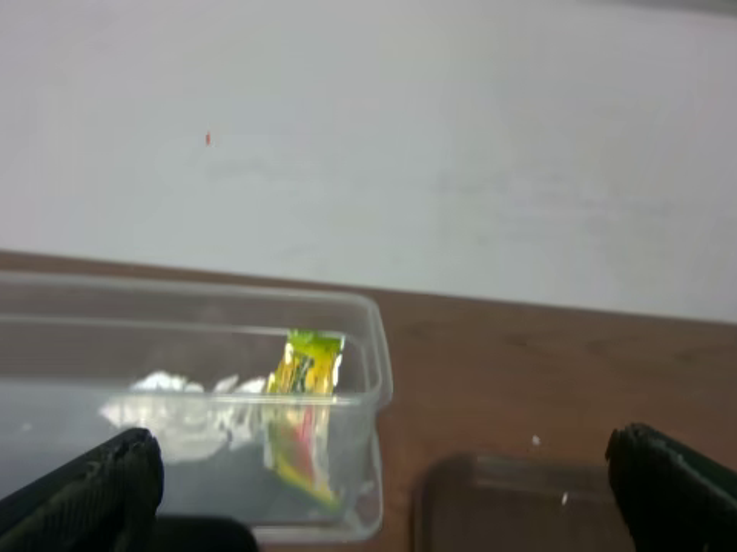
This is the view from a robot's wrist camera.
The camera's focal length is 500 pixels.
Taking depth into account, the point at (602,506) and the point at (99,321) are 0.39 m apart.
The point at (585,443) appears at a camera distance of 0.40 m.
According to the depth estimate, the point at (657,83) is 0.53 m from the camera.
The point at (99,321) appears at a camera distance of 0.38 m.
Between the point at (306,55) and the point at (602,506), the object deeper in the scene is the point at (306,55).
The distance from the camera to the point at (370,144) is 0.57 m.
